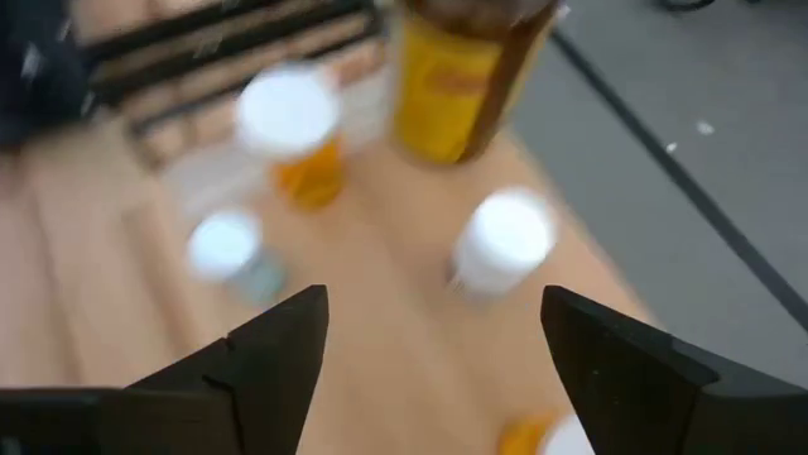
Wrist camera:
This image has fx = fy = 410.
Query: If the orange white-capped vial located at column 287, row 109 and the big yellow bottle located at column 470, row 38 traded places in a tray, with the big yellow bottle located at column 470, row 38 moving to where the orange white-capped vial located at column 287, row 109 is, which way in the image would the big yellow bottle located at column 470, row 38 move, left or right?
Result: Left.
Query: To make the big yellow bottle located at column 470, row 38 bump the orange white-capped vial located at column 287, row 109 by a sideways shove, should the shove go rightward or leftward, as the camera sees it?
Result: Leftward.
